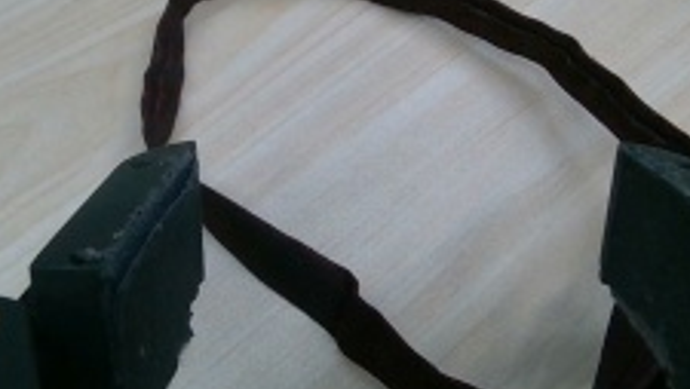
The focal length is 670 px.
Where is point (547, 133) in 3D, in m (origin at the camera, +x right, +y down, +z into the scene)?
(0.055, -0.017, 0.179)

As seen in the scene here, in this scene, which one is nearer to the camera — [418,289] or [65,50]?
[418,289]

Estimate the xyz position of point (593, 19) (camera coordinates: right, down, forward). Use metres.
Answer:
(0.075, -0.053, 0.197)

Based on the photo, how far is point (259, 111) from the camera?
185 mm

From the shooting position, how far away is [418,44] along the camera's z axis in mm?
195

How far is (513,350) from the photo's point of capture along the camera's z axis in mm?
153

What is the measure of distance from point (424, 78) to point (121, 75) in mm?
88

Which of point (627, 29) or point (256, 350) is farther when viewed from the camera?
point (627, 29)

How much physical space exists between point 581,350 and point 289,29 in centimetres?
12.0

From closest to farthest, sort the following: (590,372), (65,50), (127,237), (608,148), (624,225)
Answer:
(127,237)
(624,225)
(590,372)
(608,148)
(65,50)

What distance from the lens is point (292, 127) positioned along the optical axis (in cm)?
18.2

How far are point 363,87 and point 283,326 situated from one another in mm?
71

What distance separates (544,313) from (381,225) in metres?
0.044

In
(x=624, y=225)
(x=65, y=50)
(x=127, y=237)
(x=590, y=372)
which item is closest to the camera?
(x=127, y=237)

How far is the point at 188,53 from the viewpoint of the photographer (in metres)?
0.196

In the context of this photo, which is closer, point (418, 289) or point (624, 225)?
point (624, 225)

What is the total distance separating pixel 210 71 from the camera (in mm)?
192

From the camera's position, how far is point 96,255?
0.067 metres

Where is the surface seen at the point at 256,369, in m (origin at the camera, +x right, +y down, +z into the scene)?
(-0.020, 0.039, 0.153)

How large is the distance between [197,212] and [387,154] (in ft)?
0.297

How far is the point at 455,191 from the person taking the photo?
0.564 ft

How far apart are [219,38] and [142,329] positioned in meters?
0.139

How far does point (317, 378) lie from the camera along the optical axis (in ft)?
0.497
